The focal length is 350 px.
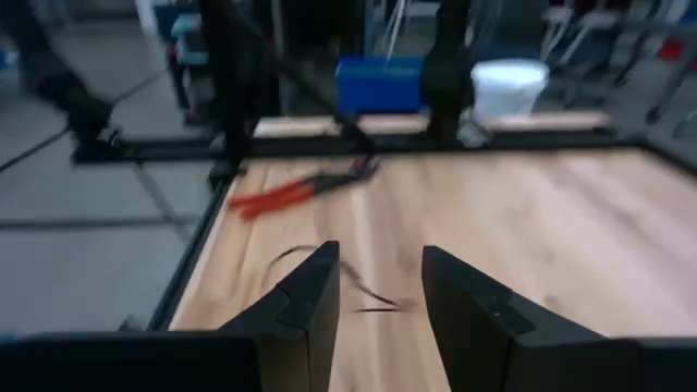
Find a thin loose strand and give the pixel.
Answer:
[377, 296]

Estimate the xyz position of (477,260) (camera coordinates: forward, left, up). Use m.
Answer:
(0.396, -0.143, -0.071)

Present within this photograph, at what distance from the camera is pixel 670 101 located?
2801 mm

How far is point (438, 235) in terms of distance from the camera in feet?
1.421

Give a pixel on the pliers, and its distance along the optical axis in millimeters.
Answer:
(300, 190), 513 millimeters

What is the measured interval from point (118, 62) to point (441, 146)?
15.904ft

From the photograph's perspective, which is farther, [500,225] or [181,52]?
[181,52]

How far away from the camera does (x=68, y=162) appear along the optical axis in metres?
2.238

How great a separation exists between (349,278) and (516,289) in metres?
0.174

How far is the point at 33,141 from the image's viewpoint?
8.226 ft

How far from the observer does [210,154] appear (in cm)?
59.4

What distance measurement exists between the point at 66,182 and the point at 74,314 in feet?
3.716

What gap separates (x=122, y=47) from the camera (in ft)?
15.945

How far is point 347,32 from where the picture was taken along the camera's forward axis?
10.473ft

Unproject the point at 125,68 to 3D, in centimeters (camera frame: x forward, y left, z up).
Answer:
(393.2, 252.7, 146.4)

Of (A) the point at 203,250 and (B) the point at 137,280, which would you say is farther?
(B) the point at 137,280

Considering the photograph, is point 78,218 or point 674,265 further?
point 78,218

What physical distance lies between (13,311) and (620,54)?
4.766m

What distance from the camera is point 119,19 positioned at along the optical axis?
513.8 cm
